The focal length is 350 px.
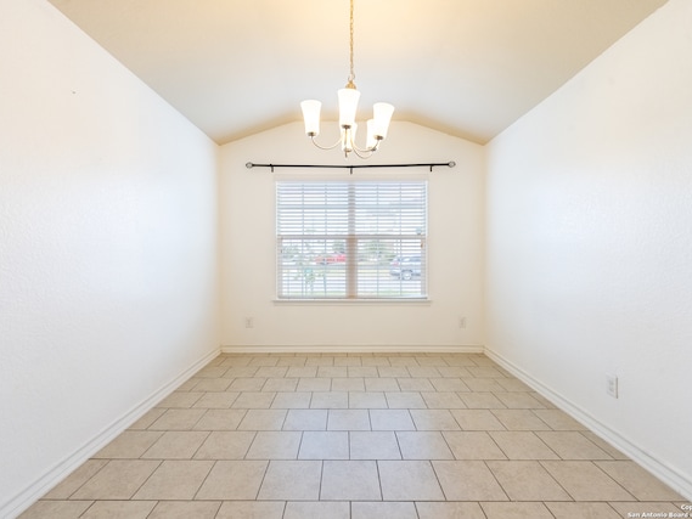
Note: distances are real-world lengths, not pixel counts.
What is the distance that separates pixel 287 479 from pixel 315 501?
0.71ft

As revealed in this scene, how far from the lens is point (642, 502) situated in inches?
62.1

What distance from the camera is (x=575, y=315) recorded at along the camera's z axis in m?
2.38

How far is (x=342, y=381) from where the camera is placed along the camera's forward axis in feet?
10.1

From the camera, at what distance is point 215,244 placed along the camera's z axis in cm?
380

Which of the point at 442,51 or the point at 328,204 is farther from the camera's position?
the point at 328,204

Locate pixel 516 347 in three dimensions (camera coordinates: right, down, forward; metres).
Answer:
(1.54, 0.79, 3.22)

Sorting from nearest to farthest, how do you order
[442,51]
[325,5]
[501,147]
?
[325,5]
[442,51]
[501,147]

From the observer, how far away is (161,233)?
2.70 m

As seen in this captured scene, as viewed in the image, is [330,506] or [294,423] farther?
[294,423]

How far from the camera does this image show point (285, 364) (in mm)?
3543

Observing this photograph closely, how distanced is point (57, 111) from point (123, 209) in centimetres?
66

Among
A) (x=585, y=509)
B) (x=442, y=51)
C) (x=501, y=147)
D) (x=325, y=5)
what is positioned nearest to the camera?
(x=585, y=509)

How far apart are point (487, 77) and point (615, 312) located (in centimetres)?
184

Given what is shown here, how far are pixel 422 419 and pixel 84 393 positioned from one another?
2.01m

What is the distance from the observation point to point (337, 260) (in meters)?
3.98

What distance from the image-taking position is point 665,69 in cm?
172

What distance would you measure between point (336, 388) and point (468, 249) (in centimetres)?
212

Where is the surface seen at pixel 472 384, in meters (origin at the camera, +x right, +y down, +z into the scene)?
(1.07, 1.06, 3.00)

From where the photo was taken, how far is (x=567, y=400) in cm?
247

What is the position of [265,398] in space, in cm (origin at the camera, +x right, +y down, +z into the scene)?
(-62, 107, 272)

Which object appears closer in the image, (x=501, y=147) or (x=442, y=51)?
(x=442, y=51)

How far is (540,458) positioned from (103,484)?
7.32 feet
